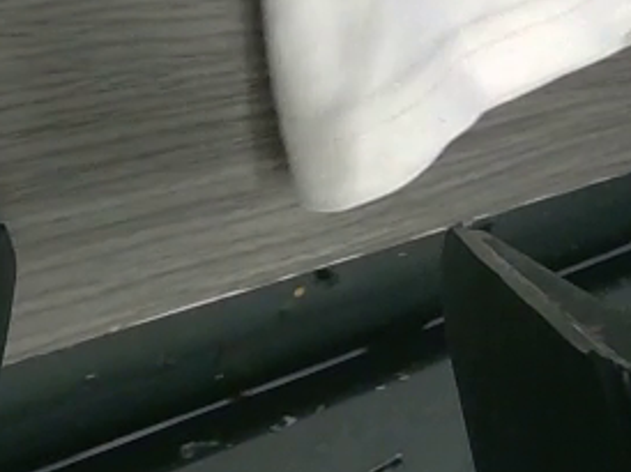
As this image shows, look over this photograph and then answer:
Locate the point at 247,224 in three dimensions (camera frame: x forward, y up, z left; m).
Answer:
(0.187, 0.003, 0.014)

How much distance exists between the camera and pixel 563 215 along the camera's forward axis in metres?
0.288

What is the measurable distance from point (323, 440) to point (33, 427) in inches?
3.05

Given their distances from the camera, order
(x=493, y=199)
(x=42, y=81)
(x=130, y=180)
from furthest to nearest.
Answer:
(x=493, y=199) > (x=130, y=180) > (x=42, y=81)

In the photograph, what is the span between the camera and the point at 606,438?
9.0cm

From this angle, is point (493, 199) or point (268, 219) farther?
point (493, 199)

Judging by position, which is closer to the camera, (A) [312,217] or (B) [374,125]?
(B) [374,125]

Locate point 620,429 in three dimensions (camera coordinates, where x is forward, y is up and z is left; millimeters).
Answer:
(86, -17, -27)

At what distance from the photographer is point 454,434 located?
0.279 meters

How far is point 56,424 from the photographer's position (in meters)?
0.200

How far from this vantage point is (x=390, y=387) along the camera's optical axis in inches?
9.75

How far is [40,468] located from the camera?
0.657 ft

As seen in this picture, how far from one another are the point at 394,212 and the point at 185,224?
59mm

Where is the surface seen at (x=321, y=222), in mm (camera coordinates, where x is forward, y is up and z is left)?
(200, 3, -1)

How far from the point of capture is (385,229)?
0.707 ft

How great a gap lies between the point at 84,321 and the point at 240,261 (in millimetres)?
36

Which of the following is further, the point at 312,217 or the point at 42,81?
the point at 312,217

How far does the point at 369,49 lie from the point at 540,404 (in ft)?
0.268

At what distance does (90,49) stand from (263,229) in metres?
0.060

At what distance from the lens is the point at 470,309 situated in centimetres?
13.5

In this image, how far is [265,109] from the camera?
0.176 meters

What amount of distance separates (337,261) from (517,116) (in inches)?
2.37

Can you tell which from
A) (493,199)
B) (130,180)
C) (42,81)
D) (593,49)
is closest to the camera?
(42,81)
